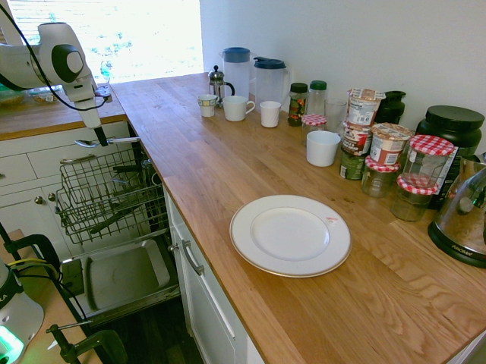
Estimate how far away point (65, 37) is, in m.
0.72
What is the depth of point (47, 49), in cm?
66.4
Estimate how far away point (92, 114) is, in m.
0.79
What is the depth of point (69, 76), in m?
0.70
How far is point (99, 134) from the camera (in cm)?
90.9
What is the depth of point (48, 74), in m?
0.68
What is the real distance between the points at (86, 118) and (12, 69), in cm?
18.3
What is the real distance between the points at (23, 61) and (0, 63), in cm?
4.7
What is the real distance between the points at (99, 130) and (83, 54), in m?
0.22
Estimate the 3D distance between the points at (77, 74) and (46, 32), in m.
0.11
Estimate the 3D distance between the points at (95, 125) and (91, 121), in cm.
1.5
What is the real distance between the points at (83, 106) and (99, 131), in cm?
13.4
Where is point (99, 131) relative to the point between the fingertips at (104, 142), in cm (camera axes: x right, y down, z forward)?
0.6, -3.0, -4.1
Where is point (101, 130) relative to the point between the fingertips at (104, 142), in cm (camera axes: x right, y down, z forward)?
1.1, -3.4, -4.2
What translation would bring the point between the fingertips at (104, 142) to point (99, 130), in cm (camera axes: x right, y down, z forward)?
0.5, -3.4, -4.6
